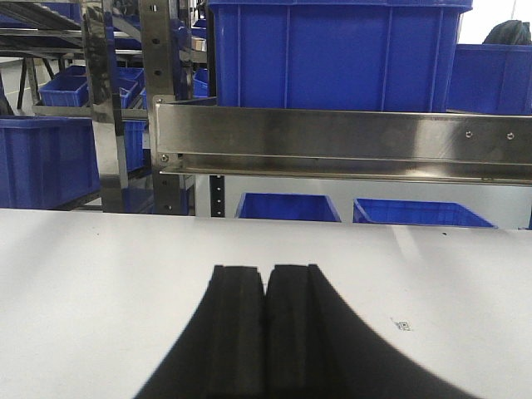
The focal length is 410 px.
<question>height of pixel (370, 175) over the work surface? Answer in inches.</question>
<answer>3.3 in.</answer>
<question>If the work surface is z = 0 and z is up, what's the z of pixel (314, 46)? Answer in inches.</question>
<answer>10.3 in.</answer>
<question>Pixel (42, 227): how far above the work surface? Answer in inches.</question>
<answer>0.0 in.</answer>
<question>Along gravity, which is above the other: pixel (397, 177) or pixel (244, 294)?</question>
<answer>Pixel (244, 294).</answer>
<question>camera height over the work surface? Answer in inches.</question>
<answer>11.6 in.</answer>
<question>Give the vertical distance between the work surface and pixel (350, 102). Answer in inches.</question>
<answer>7.4 in.</answer>
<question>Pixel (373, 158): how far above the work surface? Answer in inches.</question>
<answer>4.5 in.</answer>
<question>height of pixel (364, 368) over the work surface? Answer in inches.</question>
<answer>9.5 in.</answer>
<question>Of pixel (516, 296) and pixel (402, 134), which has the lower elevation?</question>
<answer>Pixel (516, 296).</answer>
